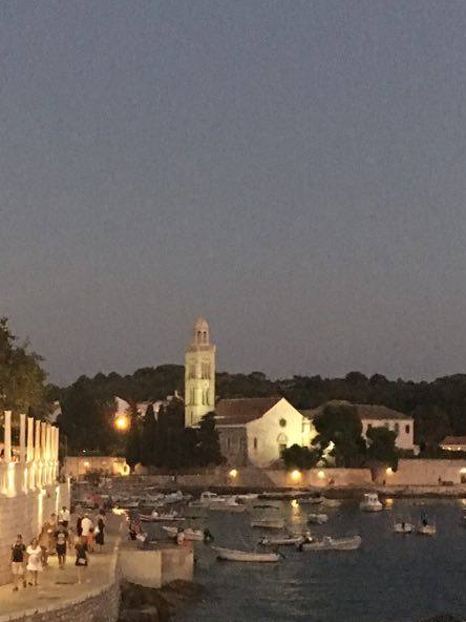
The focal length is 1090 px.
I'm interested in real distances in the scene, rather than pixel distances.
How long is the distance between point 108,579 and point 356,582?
2624 cm

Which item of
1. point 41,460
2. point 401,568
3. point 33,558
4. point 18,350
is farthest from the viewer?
point 401,568

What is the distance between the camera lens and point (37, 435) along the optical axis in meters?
48.5

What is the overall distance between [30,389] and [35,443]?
130 inches

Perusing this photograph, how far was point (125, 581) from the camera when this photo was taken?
1630 inches

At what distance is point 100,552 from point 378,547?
3909 centimetres

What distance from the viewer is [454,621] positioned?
3320 cm

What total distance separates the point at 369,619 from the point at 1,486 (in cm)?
1877

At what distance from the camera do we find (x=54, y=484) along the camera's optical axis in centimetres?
4509

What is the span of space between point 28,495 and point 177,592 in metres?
12.9

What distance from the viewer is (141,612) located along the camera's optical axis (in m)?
35.1

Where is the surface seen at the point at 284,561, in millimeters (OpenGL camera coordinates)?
(3087, -14829, -64043)

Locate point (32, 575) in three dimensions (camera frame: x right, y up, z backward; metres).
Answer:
(-5.59, -7.34, -29.85)

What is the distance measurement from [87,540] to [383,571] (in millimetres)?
29759

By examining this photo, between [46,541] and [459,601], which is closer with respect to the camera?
[46,541]

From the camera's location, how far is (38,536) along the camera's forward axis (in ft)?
114

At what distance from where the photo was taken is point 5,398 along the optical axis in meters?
49.4

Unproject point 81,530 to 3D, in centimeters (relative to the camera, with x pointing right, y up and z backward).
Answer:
(-510, -736, -3625)

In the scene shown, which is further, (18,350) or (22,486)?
(18,350)

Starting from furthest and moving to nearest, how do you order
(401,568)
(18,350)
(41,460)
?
(401,568) > (18,350) > (41,460)

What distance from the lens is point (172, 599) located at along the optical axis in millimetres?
42368

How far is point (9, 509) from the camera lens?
3084 cm
